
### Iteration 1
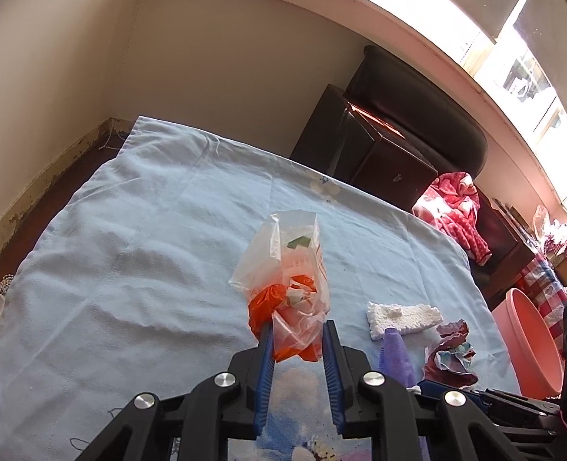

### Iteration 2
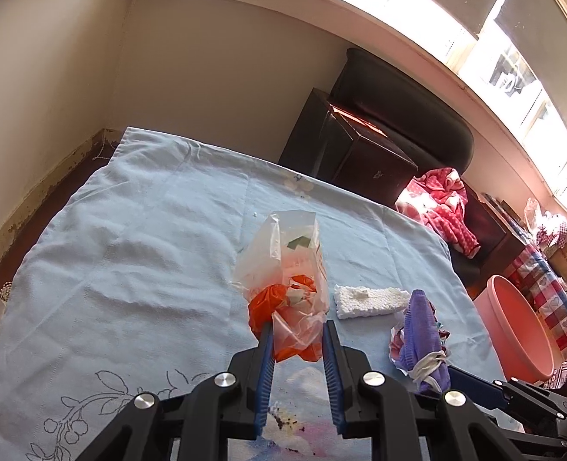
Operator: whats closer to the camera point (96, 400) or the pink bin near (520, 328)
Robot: point (96, 400)
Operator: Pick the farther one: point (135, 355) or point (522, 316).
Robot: point (522, 316)
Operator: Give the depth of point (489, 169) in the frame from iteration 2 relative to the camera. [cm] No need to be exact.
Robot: 138 cm
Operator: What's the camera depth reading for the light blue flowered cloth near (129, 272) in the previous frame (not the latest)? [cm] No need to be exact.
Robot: 16 cm
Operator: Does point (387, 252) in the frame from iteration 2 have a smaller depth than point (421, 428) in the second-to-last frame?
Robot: no
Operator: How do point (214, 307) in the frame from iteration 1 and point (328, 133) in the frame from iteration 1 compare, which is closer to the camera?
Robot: point (214, 307) in the frame from iteration 1
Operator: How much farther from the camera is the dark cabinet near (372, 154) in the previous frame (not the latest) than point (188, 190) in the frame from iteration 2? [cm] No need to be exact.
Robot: 26 cm
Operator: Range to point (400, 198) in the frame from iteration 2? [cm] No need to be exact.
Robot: 72 cm
